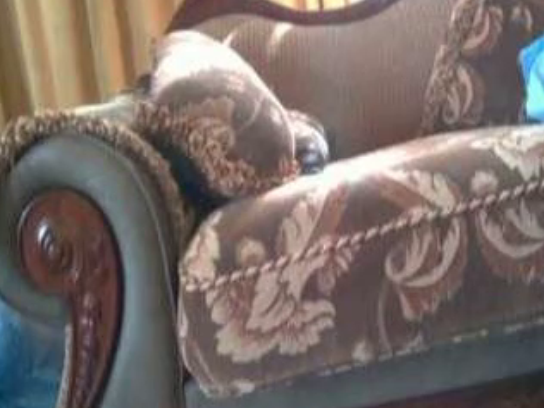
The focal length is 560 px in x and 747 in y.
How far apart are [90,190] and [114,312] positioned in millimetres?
155

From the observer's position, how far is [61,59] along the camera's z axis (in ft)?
7.366

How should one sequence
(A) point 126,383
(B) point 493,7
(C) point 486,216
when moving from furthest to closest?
(B) point 493,7
(A) point 126,383
(C) point 486,216

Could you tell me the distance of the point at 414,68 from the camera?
1681mm

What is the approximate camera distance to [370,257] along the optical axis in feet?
2.852

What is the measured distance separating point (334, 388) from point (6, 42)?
1869 millimetres

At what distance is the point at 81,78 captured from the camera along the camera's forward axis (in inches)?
88.15

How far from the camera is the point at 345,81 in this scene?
1.685m

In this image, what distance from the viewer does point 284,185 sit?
101.8 centimetres

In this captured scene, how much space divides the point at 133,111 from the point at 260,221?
0.966ft

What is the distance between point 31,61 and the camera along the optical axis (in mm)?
2221

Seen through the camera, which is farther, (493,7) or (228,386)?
(493,7)

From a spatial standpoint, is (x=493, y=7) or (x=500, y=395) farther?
(x=493, y=7)

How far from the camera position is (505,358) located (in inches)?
38.32

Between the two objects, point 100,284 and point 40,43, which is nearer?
point 100,284

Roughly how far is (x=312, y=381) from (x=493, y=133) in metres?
0.497

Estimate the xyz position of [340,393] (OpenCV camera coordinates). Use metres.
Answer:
(0.122, 0.251, 0.977)

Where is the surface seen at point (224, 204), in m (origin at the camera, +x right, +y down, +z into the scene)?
(-0.082, 0.000, 1.008)

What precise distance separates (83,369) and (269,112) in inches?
18.91

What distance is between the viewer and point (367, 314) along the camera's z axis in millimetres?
870

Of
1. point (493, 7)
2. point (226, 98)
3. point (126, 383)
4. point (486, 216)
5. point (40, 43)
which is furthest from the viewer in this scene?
point (40, 43)

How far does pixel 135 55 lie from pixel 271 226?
1.505 metres

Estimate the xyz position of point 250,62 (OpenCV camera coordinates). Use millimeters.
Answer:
(-61, -314, 1695)
